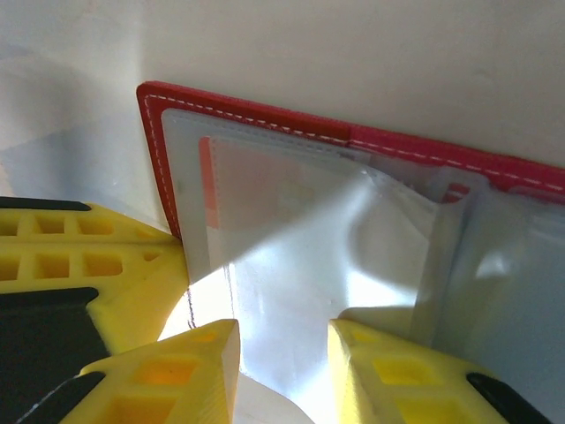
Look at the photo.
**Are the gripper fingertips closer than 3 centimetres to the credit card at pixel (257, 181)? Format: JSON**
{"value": false}

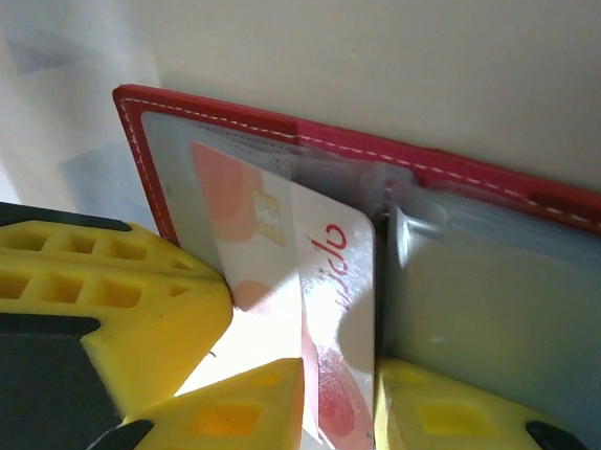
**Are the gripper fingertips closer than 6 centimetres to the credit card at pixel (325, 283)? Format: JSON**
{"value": true}

